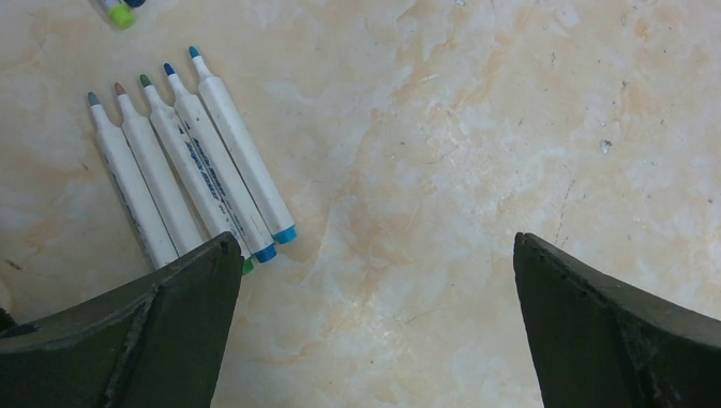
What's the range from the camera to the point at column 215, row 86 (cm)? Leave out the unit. 23.3
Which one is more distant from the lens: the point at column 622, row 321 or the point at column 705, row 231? point at column 705, row 231
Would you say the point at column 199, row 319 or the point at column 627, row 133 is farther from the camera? point at column 627, row 133
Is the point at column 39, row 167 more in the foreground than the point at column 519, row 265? No.
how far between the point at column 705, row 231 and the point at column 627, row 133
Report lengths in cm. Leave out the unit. 8.9
